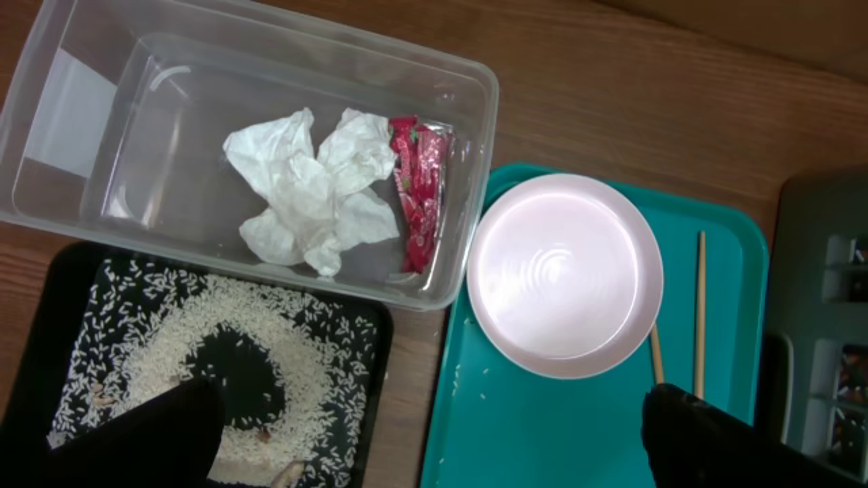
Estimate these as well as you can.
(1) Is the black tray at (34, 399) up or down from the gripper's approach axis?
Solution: down
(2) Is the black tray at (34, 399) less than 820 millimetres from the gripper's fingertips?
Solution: yes
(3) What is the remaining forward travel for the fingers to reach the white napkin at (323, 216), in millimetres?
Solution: 264 millimetres
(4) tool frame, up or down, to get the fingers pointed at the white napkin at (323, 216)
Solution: down
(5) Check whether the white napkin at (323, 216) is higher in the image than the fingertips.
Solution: yes
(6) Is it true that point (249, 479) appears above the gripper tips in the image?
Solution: no
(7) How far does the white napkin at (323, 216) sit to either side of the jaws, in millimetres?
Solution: left: 91 millimetres
